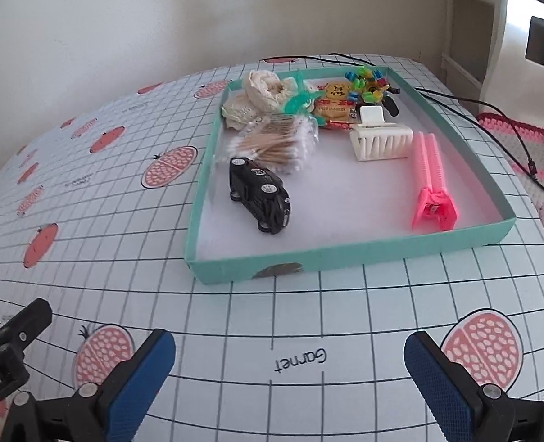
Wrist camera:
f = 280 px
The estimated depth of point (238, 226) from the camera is 21.0cm.
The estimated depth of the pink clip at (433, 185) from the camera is 18.1cm.
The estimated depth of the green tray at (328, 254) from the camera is 15.9cm.
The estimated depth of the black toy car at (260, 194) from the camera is 19.3cm.
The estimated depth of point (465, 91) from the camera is 37.5cm.
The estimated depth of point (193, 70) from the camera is 56.6cm.
